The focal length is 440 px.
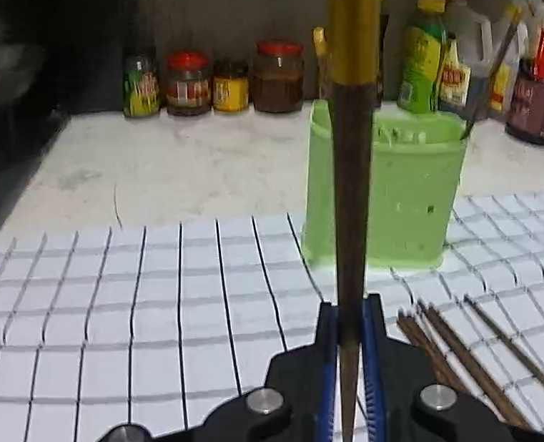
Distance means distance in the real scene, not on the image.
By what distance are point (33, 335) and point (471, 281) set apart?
395 millimetres

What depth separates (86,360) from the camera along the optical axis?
306 millimetres

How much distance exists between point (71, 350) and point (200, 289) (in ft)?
0.415

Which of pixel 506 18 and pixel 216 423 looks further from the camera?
pixel 506 18

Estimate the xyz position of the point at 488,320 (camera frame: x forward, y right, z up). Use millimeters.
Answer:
(339, 183, -87)

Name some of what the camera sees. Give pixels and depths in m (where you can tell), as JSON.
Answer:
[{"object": "dark chopstick", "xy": [351, 185]}, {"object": "checked cloth", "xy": [96, 335], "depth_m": 0.327}]

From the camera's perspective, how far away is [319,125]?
1.190ft

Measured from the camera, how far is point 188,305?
360 millimetres

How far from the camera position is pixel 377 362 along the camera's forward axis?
90 millimetres

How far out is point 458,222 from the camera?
48.2 centimetres

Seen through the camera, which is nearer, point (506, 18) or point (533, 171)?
point (533, 171)

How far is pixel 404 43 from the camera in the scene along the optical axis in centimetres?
79.8

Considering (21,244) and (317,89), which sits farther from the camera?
(317,89)

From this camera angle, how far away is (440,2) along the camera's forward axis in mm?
720

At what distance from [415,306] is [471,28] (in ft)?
2.130

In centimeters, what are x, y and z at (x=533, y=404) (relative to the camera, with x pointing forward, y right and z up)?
(26.2, 18.6, -13.8)

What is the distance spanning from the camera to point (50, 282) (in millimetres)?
385

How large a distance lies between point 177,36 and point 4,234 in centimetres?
48.7
